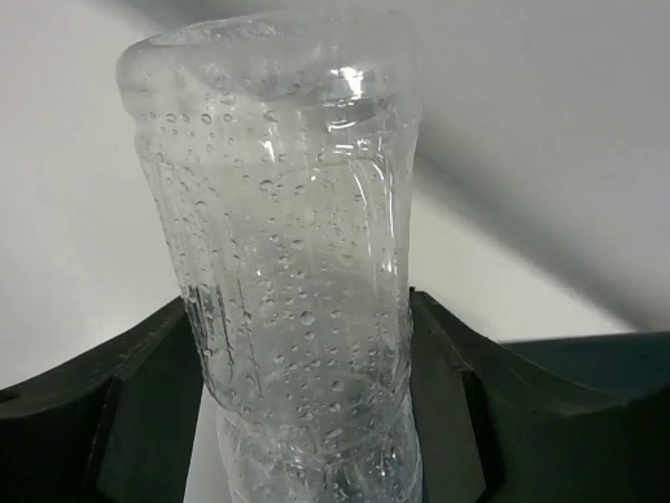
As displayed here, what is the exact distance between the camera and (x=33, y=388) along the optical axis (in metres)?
0.078

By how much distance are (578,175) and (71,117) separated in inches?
20.54

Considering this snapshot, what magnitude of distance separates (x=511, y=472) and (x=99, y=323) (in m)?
0.356

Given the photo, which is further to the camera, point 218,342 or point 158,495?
point 218,342

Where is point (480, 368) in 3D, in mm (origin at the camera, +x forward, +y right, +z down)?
(87, 25, 20)

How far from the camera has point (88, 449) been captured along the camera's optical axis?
72mm

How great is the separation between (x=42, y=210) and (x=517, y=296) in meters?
0.557

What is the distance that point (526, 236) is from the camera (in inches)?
27.76

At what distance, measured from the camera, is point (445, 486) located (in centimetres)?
10.0

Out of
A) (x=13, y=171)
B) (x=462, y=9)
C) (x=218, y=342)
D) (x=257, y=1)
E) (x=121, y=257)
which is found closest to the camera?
(x=218, y=342)

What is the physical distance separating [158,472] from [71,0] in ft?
1.313

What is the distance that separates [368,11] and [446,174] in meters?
0.252

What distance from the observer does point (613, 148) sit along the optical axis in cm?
52.5

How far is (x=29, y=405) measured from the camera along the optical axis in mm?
68

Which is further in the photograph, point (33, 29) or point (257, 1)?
point (257, 1)

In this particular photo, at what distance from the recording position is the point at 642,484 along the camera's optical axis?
0.043 metres

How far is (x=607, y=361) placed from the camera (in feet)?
0.972

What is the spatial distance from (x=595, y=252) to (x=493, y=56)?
422 millimetres

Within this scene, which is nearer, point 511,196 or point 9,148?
point 9,148

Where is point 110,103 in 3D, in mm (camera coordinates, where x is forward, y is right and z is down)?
(386, -174, -115)

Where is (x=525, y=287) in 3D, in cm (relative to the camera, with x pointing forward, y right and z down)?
(68.5, 25.6, 4.8)

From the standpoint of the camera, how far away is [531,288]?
2.280ft

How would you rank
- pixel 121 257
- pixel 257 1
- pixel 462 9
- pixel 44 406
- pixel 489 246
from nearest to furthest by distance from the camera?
pixel 44 406
pixel 121 257
pixel 462 9
pixel 257 1
pixel 489 246
